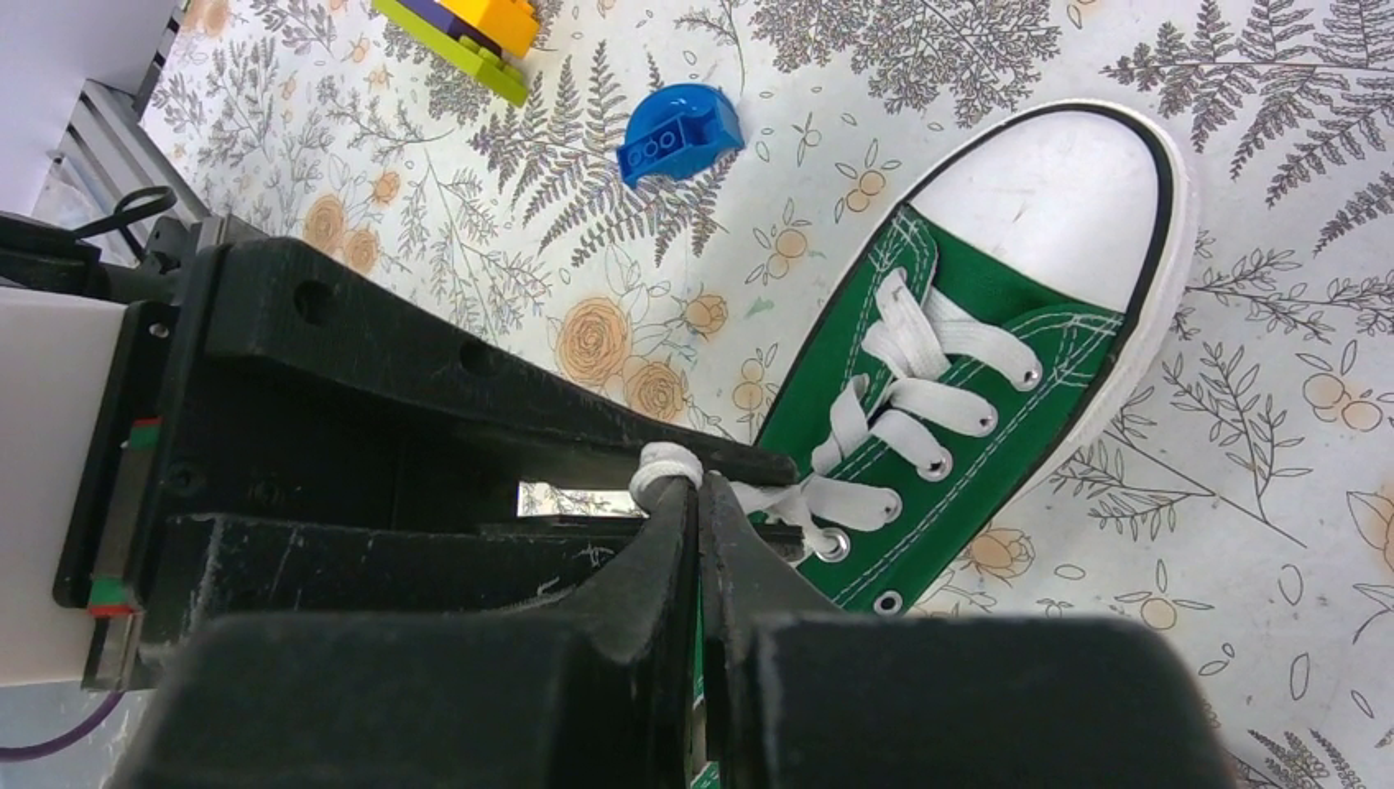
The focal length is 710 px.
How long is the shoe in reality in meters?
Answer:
0.143 meters, roughly.
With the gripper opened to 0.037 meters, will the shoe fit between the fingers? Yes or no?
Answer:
No
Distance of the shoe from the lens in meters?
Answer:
I'd say 0.188 meters.
